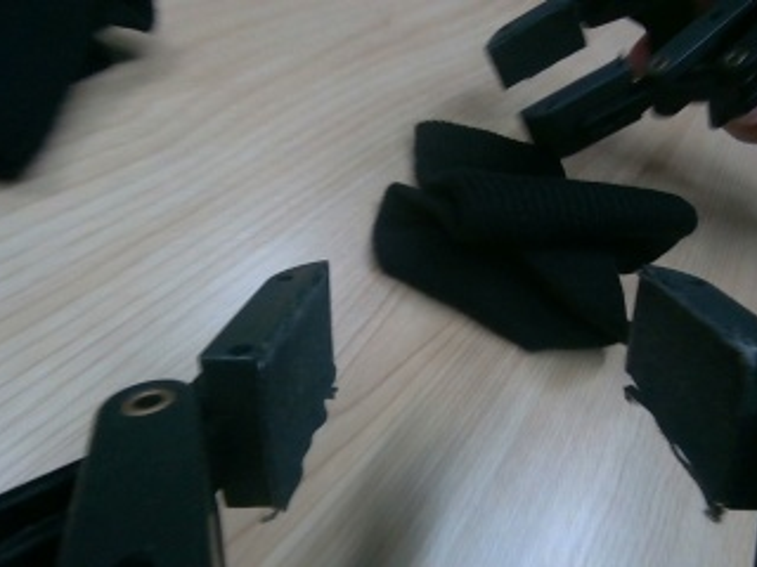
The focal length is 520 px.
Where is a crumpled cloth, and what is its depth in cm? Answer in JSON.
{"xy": [526, 253], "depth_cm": 18.6}
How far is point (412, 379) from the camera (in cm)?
15.6
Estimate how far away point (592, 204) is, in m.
0.178
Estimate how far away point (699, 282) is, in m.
0.091
